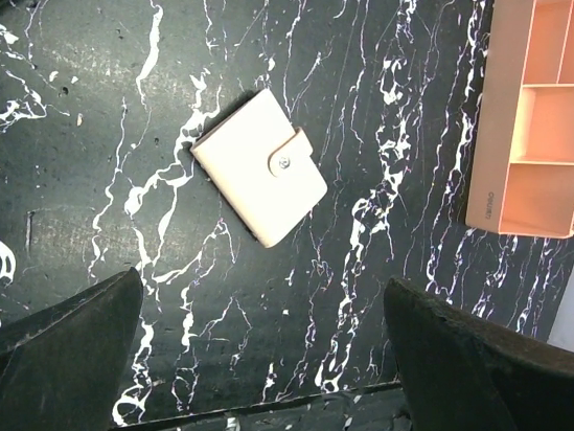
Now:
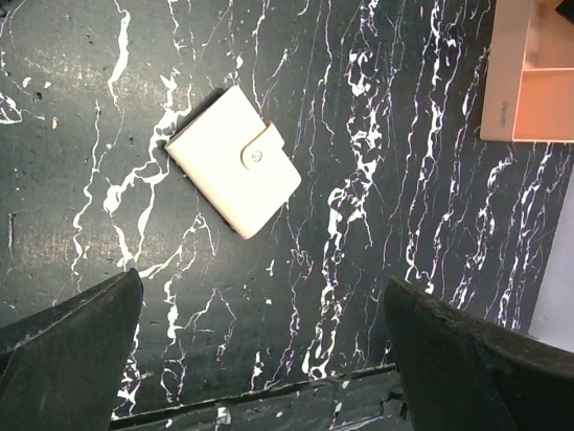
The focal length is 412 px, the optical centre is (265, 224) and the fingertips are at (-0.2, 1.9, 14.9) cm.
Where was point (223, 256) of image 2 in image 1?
[242, 264]
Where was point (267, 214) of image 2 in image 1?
[290, 224]
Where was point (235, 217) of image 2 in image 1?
[258, 224]
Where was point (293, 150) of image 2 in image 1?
[320, 157]
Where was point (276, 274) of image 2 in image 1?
[295, 284]
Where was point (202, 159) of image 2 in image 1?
[228, 163]
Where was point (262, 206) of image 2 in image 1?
[286, 215]
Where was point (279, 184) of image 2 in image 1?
[305, 193]
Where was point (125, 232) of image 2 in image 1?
[145, 236]
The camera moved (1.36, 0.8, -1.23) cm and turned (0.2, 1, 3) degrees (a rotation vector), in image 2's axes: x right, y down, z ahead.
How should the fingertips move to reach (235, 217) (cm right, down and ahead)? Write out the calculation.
Match in image 1: (258, 224)
Lens distortion: small
Without the rotation = (258, 224) rotated by (-0.2, -1, -3) degrees = (251, 226)
Shift in x = 251 - 235 = 16 px
Pixels from centre = 251 - 265 = -14 px
Depth = (focal length * move right - pixels from centre * move ahead) / shift = (412 * 1.36 - (-14) * (-1.23)) / 16 = (560.32 - 17.22) / 16 = 543.1 / 16 = 33.9 cm
Right of the camera = (x - centre x) * depth / focal length = (235 - 265) * 33.9 / 412 = -2.5 cm
Down from the camera = (y - centre y) * depth / focal length = (217 - 224) * 33.9 / 412 = -0.6 cm
Offset = (right, down, depth) - fingertips = (-2.5, -0.6, 33.9) - (-0.2, 1.9, 14.9) = (-2.3, -2.5, 19.0) cm
If I closed now, would that point be between the fingertips? no
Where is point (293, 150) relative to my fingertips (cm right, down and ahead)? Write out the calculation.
Match in image 1: (320, 157)
Lens distortion: small
Without the rotation = (320, 157) rotated by (-0.2, -1, -3) degrees = (309, 156)
Shift in x = 309 - 293 = 16 px
Pixels from centre = 309 - 265 = 44 px
Depth = (focal length * move right - pixels from centre * move ahead) / shift = (412 * 1.36 - 44 * (-1.23)) / 16 = (560.32 - (-54.12)) / 16 = 614.44 / 16 = 38.4 cm
Right of the camera = (x - centre x) * depth / focal length = (293 - 265) * 38.4 / 412 = 2.6 cm
Down from the camera = (y - centre y) * depth / focal length = (150 - 224) * 38.4 / 412 = -6.9 cm
Offset = (right, down, depth) - fingertips = (2.6, -6.9, 38.4) - (-0.2, 1.9, 14.9) = (2.8, -8.8, 23.5) cm
If I closed now, would that point be between the fingertips? no
